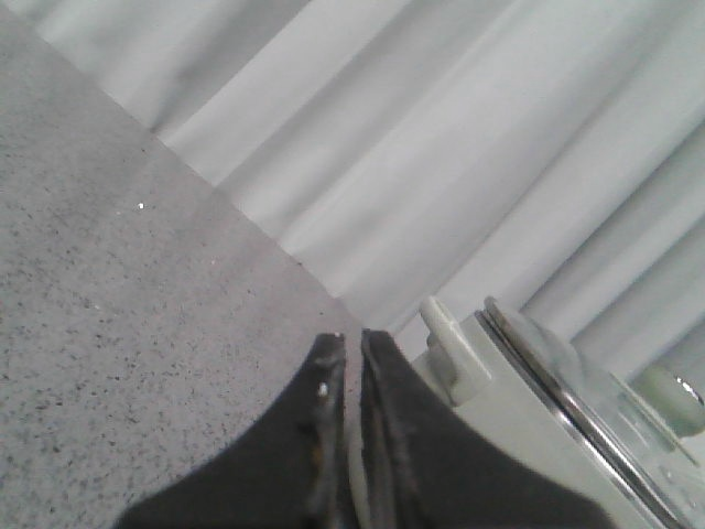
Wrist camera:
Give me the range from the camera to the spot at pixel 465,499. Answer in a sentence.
By my estimate, the spot at pixel 465,499 is 0.055 meters from the camera.

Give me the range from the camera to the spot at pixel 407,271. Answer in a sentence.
By my estimate, the spot at pixel 407,271 is 0.701 meters from the camera.

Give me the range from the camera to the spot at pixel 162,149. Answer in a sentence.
By my estimate, the spot at pixel 162,149 is 0.622 meters from the camera.

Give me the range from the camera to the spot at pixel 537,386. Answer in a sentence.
By my estimate, the spot at pixel 537,386 is 0.285 meters from the camera.

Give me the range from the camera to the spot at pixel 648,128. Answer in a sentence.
By my estimate, the spot at pixel 648,128 is 0.682 meters from the camera.

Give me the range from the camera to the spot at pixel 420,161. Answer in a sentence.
By my estimate, the spot at pixel 420,161 is 0.669 meters from the camera.

